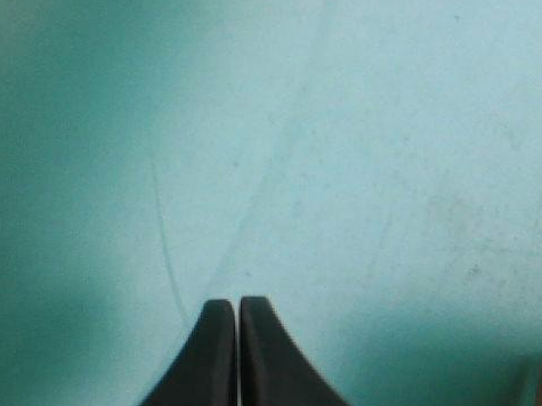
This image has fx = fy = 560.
1. distance camera the spot at (61, 275)
(in meters) Number only.
0.22
2. From this vantage point, how far off is the spot at (88, 275) in meters? Number only.
0.23
3. Which is farther out, the spot at (229, 188) or the spot at (411, 172)?
spot at (411, 172)
4. Is the spot at (381, 294) or the spot at (446, 10) the nearer one?
spot at (381, 294)
5. What depth would a depth sensor at the camera report for the spot at (263, 285) in meters? Number only.
0.26
6. I'd like to know the distance between the spot at (446, 10) and the spot at (263, 285). (in meters) Number only.
0.19
